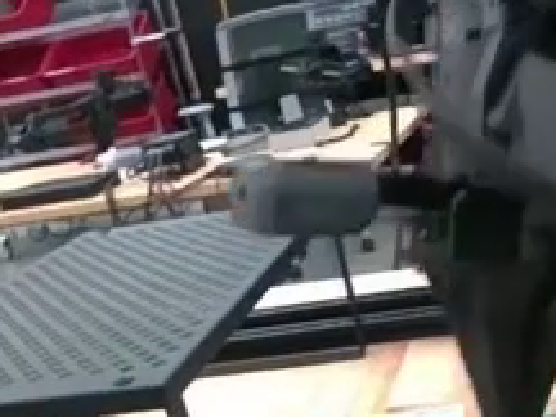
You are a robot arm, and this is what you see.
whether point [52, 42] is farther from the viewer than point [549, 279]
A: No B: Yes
B
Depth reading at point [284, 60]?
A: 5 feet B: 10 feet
B
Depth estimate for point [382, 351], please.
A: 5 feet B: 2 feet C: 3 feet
B
